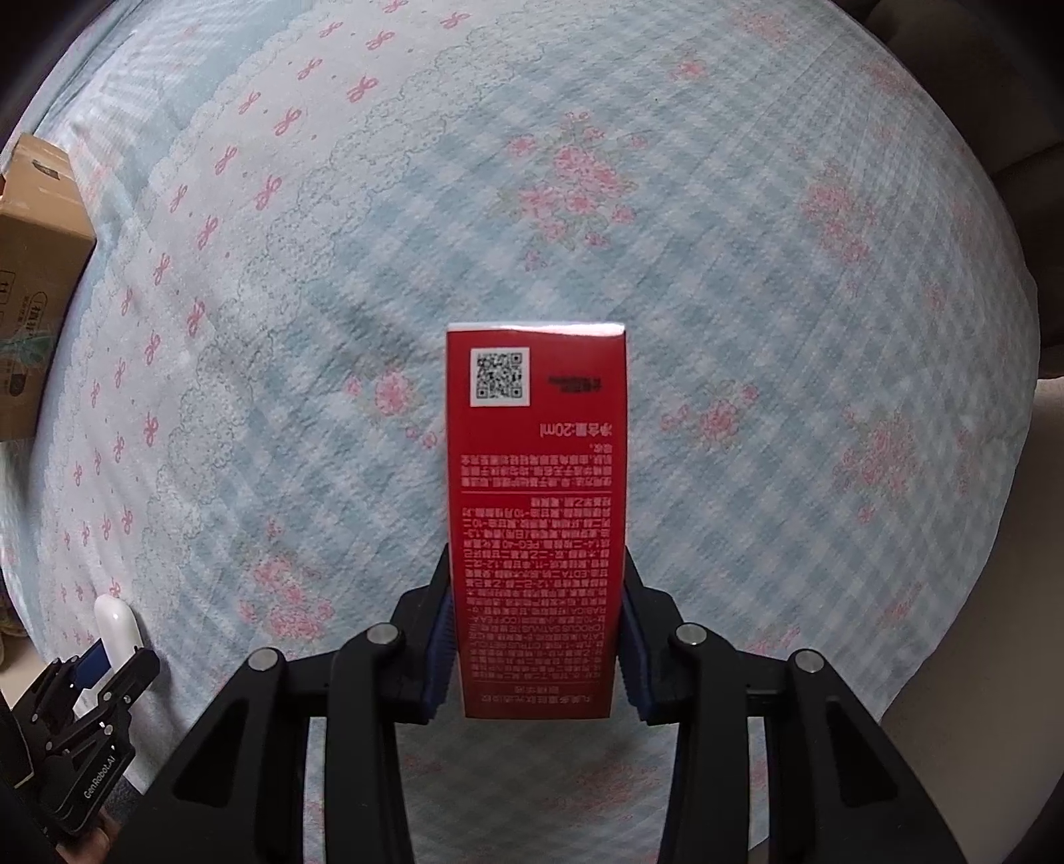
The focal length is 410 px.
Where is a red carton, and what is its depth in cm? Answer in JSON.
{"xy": [537, 397], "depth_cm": 8.7}
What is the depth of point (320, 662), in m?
0.069
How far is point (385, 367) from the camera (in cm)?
12.5
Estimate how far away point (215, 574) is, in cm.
13.5
